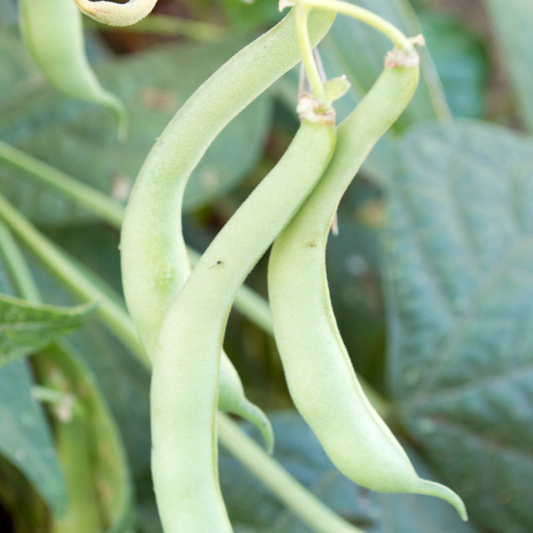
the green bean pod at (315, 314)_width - 14 mm
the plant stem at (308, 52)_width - 3 mm
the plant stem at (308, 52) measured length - 21 mm
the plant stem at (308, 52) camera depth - 215 mm
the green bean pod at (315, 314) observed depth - 232 mm
